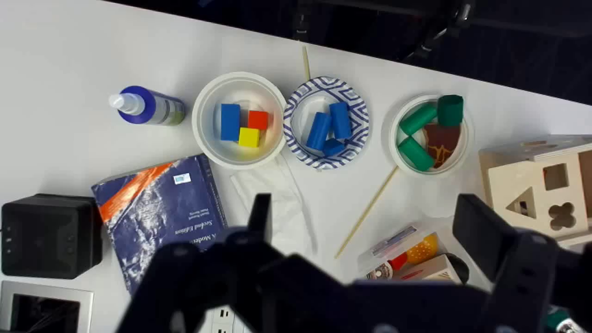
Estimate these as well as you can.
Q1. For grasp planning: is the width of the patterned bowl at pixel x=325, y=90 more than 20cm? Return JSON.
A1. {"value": false}

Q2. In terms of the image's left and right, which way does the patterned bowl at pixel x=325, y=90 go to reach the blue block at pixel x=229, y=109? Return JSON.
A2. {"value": "left"}

